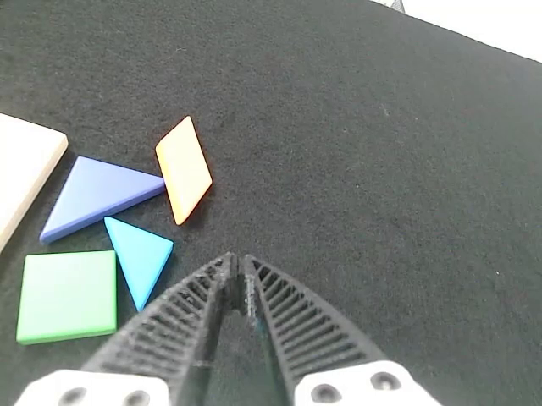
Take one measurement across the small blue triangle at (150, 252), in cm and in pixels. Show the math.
Physical size ≈ 2.4 cm
Opposite edges: (120, 264), (172, 245)
Size in pixels = √((172 - 120)² + (264 - 245)²) = 55 px
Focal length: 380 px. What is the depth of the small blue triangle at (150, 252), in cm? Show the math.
Distance from the camera = focal length × physical size / size in pixels = 380 × 2.4 / 55 = 16.6 cm
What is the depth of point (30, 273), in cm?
16.1
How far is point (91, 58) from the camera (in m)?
0.232
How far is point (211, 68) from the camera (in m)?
0.257
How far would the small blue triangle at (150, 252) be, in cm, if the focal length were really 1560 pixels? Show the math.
Distance from the camera = focal length × physical size / size in pixels = 1560 × 2.4 / 55 = 68.1 cm
